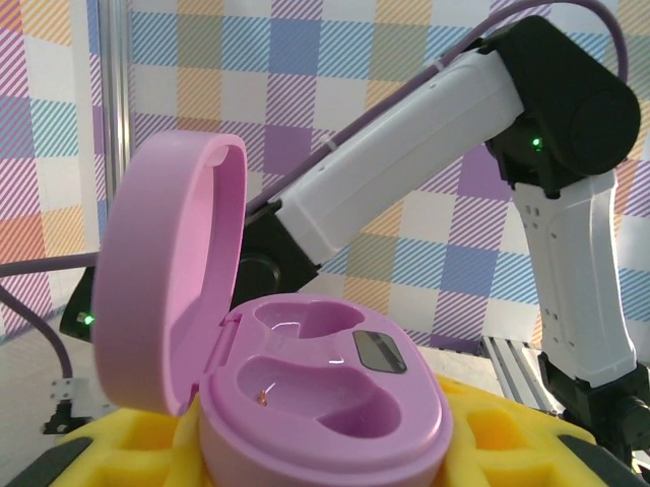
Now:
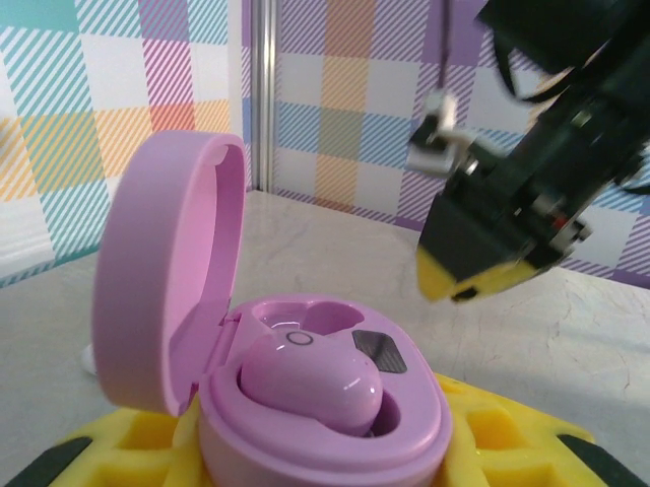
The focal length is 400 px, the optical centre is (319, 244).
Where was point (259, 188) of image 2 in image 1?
hidden
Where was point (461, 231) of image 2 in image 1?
hidden
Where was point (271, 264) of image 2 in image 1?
hidden
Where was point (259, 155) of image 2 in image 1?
hidden
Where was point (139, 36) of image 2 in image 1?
out of view
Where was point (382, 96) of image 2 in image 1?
hidden
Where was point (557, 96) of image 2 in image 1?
moved
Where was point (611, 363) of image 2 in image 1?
hidden
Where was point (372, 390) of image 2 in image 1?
moved
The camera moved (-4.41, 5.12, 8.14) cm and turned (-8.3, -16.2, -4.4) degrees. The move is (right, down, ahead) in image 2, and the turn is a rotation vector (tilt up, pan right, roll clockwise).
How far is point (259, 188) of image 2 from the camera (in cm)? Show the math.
Match in image 1: hidden, so can't triangulate
Depth ~ 84.1 cm
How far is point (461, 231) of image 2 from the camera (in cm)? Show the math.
Match in image 1: hidden, so can't triangulate
Depth ~ 23.6 cm
